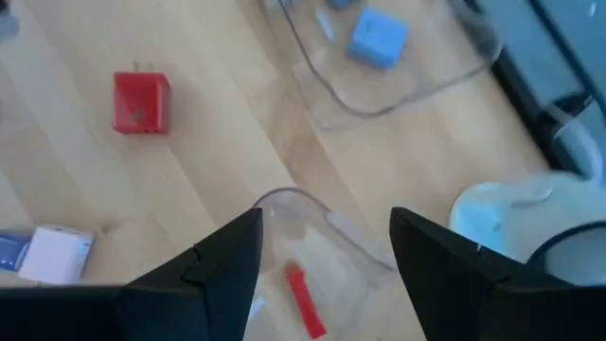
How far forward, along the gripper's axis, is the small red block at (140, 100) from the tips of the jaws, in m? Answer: 0.201 m
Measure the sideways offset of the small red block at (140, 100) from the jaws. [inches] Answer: 6.5 in left
